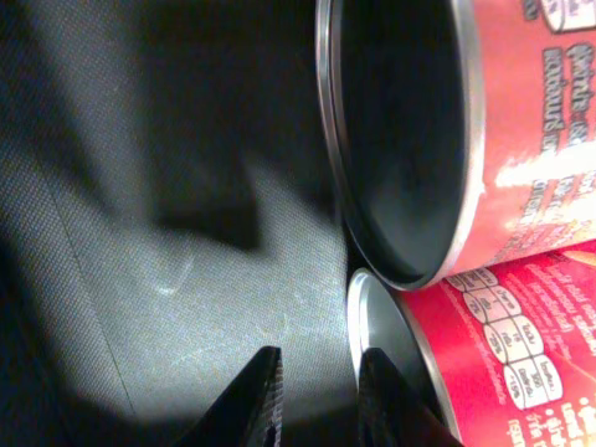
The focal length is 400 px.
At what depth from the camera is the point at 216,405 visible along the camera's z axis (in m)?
0.07

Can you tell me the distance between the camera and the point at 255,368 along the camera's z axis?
79mm

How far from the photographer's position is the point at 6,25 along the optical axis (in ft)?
0.30

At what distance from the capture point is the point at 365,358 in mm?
86

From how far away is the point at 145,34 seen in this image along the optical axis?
0.323ft

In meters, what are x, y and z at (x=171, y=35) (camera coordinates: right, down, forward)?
(-0.031, -0.046, 0.100)

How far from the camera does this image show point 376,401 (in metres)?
0.07

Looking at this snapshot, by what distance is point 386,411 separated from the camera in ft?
0.21

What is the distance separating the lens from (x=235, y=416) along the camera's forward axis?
6.2 cm

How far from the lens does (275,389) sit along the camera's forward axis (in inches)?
3.26
